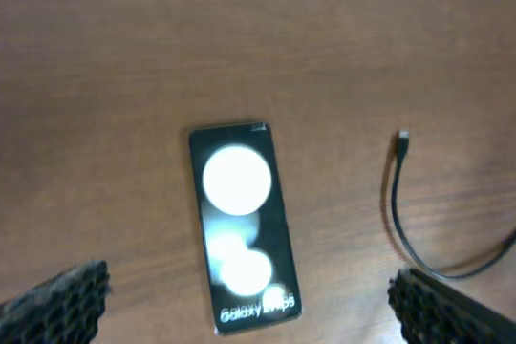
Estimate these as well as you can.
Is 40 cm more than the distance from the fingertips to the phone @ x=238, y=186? yes
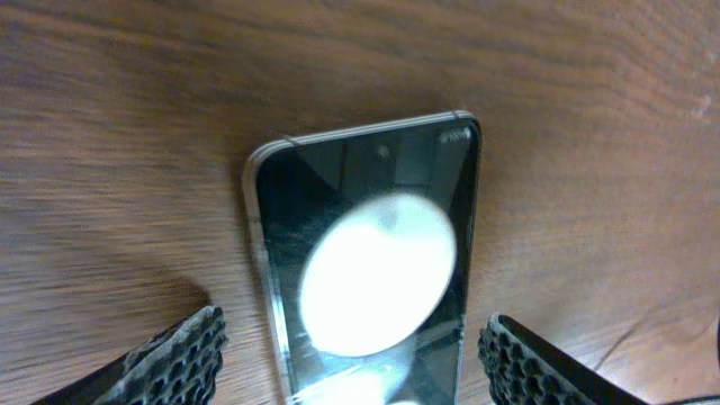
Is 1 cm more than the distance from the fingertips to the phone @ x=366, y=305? no
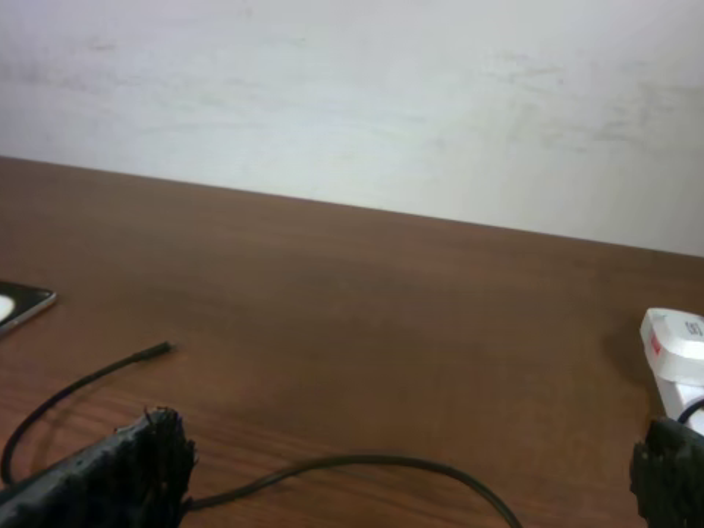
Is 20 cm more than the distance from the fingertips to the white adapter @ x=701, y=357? no
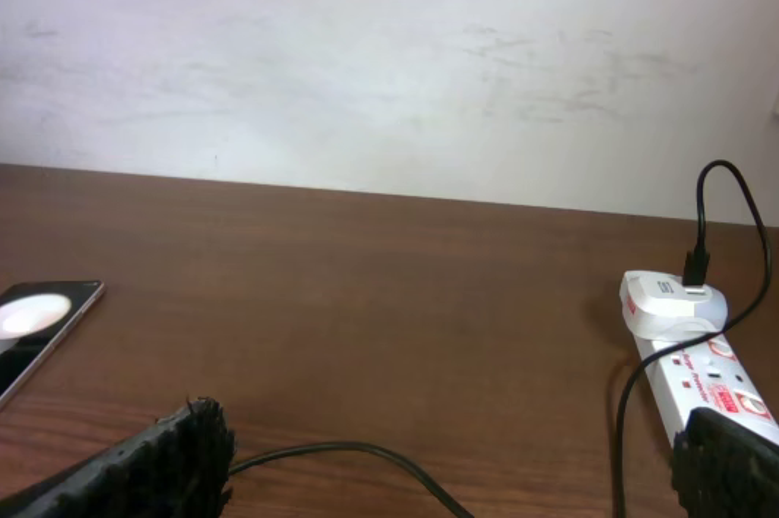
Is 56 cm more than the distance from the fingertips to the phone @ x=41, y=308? yes
